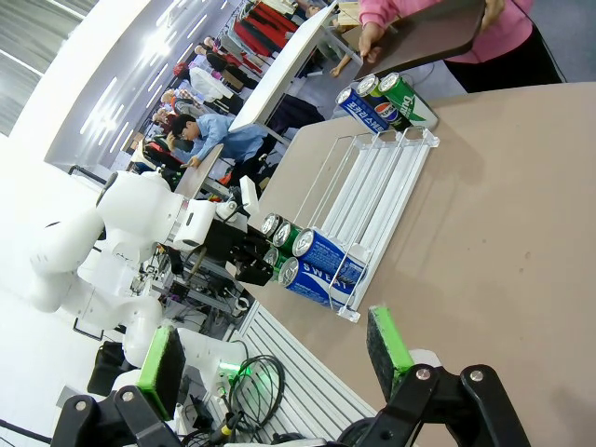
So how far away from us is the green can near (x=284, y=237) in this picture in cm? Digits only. 61.2
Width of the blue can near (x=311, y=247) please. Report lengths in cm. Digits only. 4.6
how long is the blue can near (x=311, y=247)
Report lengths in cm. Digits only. 13.6
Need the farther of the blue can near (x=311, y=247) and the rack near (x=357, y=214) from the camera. rack
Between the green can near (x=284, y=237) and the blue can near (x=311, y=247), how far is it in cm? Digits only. 9.4
